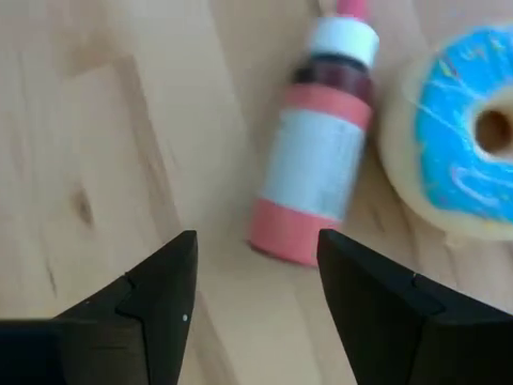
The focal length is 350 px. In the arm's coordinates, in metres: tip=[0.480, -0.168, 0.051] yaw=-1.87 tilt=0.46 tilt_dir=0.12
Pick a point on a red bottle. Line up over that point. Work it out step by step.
Red bottle: pixel (310, 179)
Going straight down, the gripper lands at: (270, 245)
Error right in the picture ≈ 0.014 m
Error up in the picture ≈ 0.024 m
Picture right, in the arm's axes = (cos(yaw), sin(yaw)) = (cos(-1.87), sin(-1.87)) = (-0.295, -0.956)
Picture up, in the arm's axes = (-sin(yaw), cos(yaw)) = (0.956, -0.295)
Move = error right × picture right + error up × picture up = 0.014 × (-0.295, -0.956) + 0.024 × (0.956, -0.295) = (0.019, -0.020) m
New position = tip + move = (0.480, -0.168) + (0.019, -0.020) = (0.499, -0.188) m
Length of the move = √(0.019² + (-0.020)²) = 0.028 m
Already lined up (within 0.02 m)? 0.028 ≥ 0.02, so no
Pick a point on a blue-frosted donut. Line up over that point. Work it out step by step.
Blue-frosted donut: pixel (475, 139)
Going straight down, the gripper lands at: (270, 245)
Error right in the picture ≈ 0.075 m
Error up in the picture ≈ 0.040 m
Picture right, in the arm's axes = (cos(yaw), sin(yaw)) = (cos(-1.87), sin(-1.87)) = (-0.295, -0.956)
Picture up, in the arm's axes = (-sin(yaw), cos(yaw)) = (0.956, -0.295)
Move = error right × picture right + error up × picture up = 0.075 × (-0.295, -0.956) + 0.040 × (0.956, -0.295) = (0.016, -0.084) m
New position = tip + move = (0.480, -0.168) + (0.016, -0.084) = (0.496, -0.252) m
Length of the move = √(0.016² + (-0.084)²) = 0.086 m
Already lined up (within 0.02 m)? 0.086 ≥ 0.02, so no
